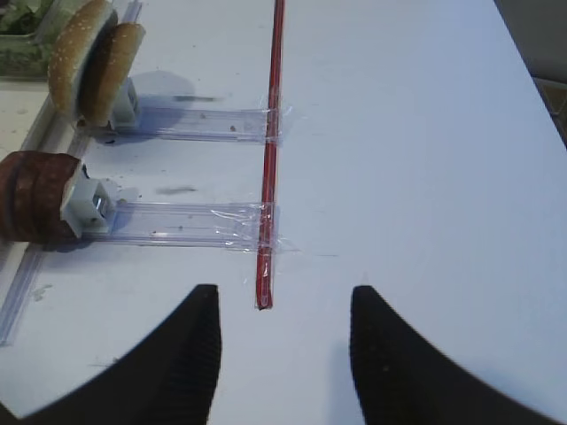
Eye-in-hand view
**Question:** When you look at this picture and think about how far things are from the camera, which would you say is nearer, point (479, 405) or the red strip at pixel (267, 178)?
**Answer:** Point (479, 405).

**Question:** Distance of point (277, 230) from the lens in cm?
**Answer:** ~33.5 centimeters.

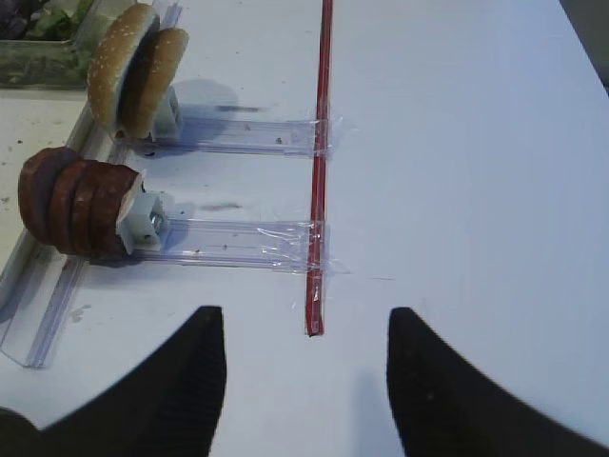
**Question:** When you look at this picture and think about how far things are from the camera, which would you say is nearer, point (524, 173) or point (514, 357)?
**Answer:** Point (514, 357).

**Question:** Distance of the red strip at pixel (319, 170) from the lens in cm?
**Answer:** ~37.9 centimeters.

